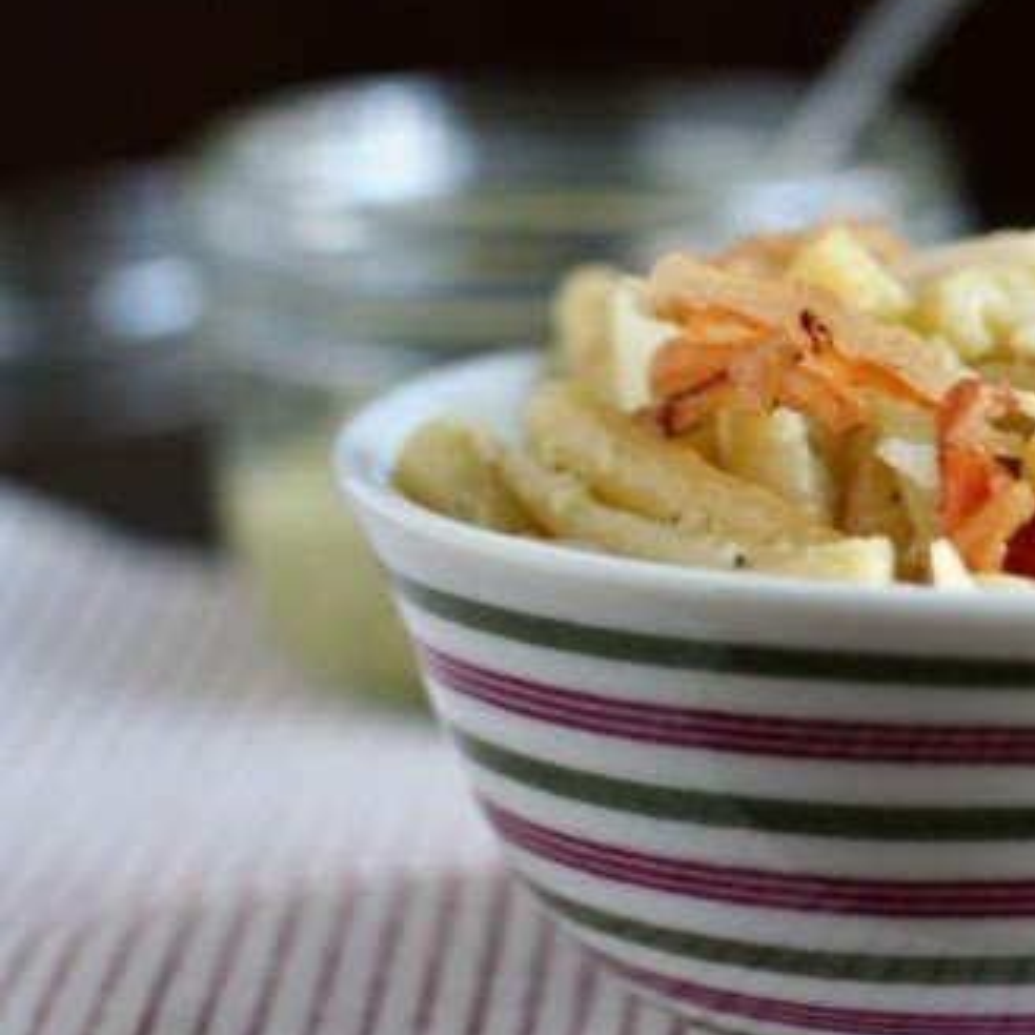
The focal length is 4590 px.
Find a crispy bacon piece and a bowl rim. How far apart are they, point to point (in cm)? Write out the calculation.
Crispy bacon piece: pixel (765, 370), depth: about 45.1 cm
Bowl rim: pixel (1014, 607), depth: about 41.7 cm
Offset across the image: about 3.3 cm
Depth offset = 45.1 - 41.7 = 3.4 cm
Straight-line distance = sqrt(offset across the image^2 + depth offset^2) = sqrt(3.3^2 + 3.4^2) = 4.7 cm
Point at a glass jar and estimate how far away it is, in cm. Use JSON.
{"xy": [459, 272], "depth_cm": 70.5}
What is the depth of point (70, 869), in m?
0.573
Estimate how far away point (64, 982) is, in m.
0.512
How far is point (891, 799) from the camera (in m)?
0.431
